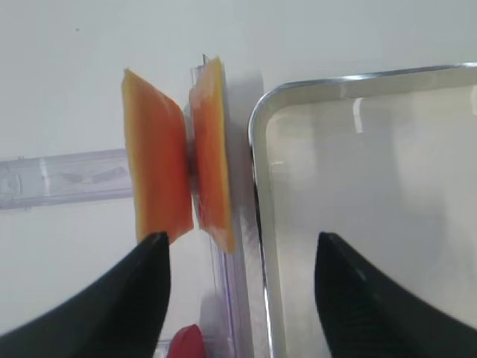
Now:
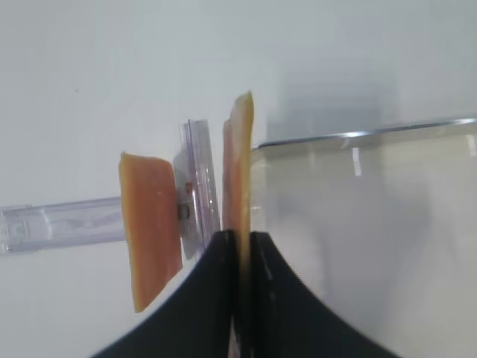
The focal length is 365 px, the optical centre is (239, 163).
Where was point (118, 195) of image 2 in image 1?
[121, 146]
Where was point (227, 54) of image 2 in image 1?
out of view
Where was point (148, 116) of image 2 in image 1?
[156, 57]
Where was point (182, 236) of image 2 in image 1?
[192, 194]
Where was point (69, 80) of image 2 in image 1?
[68, 16]
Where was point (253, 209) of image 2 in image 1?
[272, 164]
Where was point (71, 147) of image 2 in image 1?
[70, 92]
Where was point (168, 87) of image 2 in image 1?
[179, 24]
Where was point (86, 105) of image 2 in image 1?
[87, 44]
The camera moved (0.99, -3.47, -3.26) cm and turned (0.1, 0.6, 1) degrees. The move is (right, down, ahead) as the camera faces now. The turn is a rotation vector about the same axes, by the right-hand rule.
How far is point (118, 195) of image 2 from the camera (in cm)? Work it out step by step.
Same point in image 1: (121, 146)
Lens distortion: small
Corrected for the turn = (121, 146) rotated by (-0.1, -0.6, -1) degrees = (116, 149)
Disparity in y = 149 - 195 = -46 px
Pixels from centre = 149 - 163 = -14 px
Depth = (focal length * move down - pixels from centre * move ahead) / disparity = (365 * (-3.47) - (-14) * (-3.26)) / (-46) = (-1266.55 - 45.64) / (-46) = -1312.19 / (-46) = 28.5 cm
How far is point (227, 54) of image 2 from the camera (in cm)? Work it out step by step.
Same point in image 1: out of view, so can't triangulate
Depth by eye: about 27.6 cm
